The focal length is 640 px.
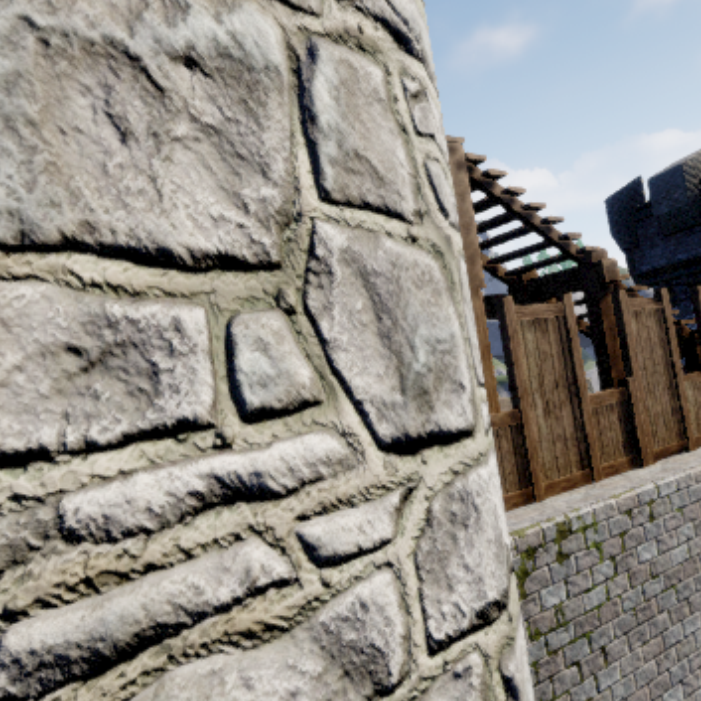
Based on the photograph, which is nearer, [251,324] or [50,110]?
[50,110]

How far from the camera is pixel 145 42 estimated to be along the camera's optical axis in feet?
5.07

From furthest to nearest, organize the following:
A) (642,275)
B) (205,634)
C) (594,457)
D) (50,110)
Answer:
(642,275) > (594,457) > (205,634) > (50,110)

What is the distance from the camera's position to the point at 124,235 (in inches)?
56.3

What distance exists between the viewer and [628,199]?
809 inches

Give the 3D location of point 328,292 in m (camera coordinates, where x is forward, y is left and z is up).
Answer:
(1.89, 0.06, 0.17)

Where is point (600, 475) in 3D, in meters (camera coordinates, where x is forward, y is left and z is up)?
(7.30, -2.91, -1.45)

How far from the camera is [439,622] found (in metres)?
2.04

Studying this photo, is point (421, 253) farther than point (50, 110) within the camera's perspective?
Yes

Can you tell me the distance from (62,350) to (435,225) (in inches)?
58.3

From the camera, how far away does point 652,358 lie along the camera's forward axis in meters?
8.20

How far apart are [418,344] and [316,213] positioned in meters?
0.58

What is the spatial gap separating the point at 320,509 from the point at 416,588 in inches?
19.1

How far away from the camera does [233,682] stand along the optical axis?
4.82 ft

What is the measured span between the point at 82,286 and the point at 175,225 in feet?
0.95

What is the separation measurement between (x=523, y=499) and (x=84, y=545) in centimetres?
596

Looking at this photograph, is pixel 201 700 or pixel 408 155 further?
pixel 408 155

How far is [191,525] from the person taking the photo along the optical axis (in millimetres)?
1449

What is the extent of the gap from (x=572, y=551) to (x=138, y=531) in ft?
18.1

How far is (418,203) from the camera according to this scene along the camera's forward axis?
2308 mm

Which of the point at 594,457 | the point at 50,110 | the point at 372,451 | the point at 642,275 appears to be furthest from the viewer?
the point at 642,275

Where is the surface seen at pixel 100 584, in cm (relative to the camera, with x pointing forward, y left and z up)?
(128, 49, -46)

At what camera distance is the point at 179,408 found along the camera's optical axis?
57.9 inches
